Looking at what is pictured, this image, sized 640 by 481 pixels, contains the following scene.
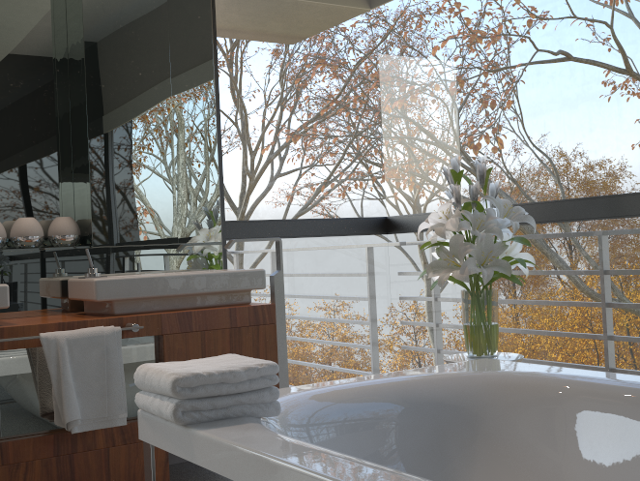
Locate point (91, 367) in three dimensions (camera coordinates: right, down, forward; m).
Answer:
(-0.82, 0.46, 3.08)

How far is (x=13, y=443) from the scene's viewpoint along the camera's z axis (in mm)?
3011

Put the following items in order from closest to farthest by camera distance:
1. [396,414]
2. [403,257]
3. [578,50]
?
[396,414] < [578,50] < [403,257]

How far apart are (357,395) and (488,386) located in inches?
17.1

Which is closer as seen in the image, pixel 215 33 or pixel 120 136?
pixel 120 136

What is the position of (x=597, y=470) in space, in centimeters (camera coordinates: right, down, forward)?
(77, 64, 240)

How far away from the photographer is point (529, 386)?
266 cm

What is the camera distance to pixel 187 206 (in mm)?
3907

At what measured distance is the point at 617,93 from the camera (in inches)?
204

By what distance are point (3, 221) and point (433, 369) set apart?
6.50 ft

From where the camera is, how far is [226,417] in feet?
7.18

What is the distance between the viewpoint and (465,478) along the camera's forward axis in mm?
2603

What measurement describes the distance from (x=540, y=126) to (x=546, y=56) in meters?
0.47

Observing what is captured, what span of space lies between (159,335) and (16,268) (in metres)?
0.67

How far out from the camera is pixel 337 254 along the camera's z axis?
277 inches

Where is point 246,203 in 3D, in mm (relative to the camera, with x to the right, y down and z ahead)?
(-2180, -1083, 25211)

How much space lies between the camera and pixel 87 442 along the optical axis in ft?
10.3

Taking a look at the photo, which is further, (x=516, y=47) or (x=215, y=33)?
(x=516, y=47)

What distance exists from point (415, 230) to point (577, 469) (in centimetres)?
204

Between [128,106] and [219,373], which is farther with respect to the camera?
[128,106]

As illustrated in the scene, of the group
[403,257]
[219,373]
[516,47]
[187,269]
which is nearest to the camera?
[219,373]

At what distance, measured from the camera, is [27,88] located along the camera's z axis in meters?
3.75

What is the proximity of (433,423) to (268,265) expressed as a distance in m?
4.02
